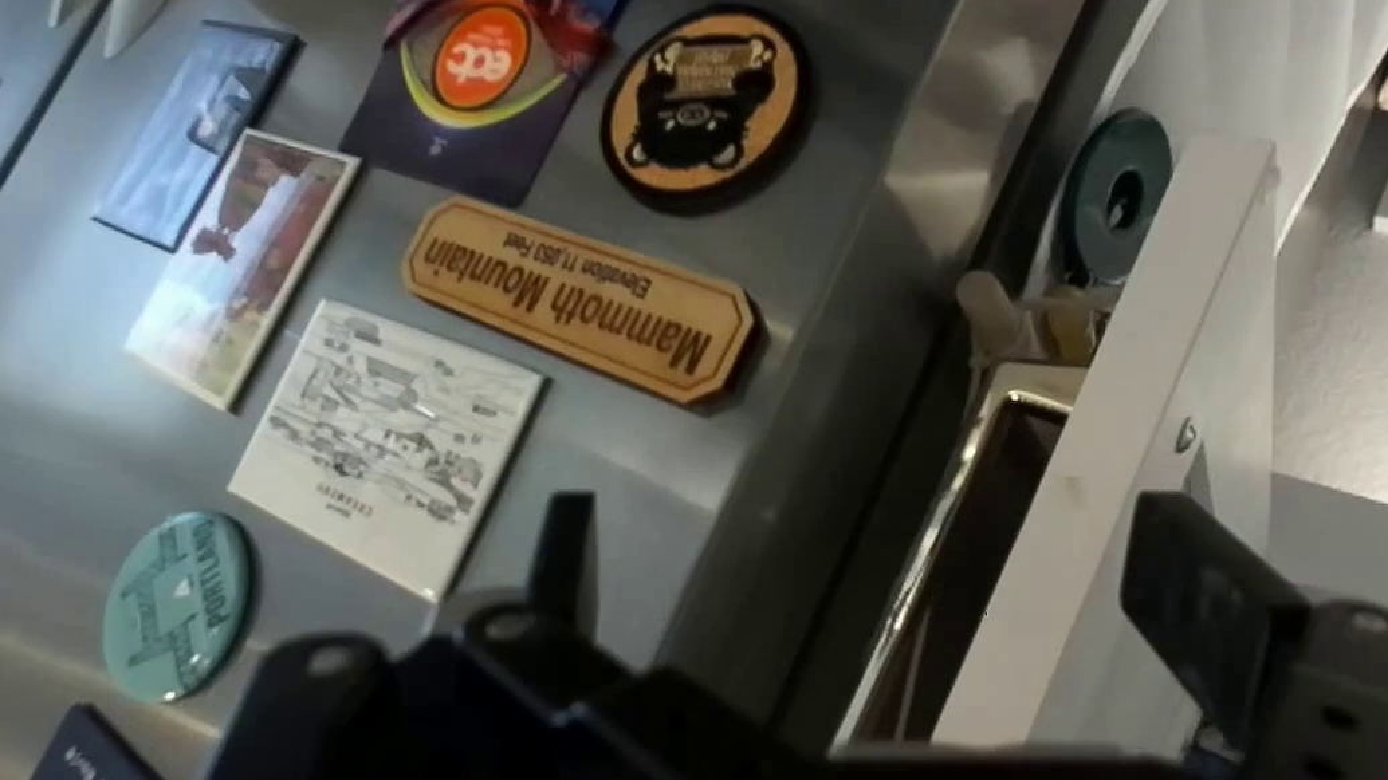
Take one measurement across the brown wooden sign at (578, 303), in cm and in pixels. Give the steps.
Actual size ≈ 3.1 cm
Edge pixels: (559, 355), (602, 242)
Size in the image = √((602 - 559)² + (355 - 242)²) = 121 px
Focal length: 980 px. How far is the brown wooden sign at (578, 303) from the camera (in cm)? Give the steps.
Depth = focal length · actual size / size in the image = 980 · 3.1 / 121 = 25.1 cm
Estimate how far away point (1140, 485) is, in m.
0.217
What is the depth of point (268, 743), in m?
0.094
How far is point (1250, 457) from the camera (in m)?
0.343
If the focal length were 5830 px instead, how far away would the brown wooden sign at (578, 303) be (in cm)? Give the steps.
Depth = focal length · actual size / size in the image = 5830 · 3.1 / 121 = 149.4 cm
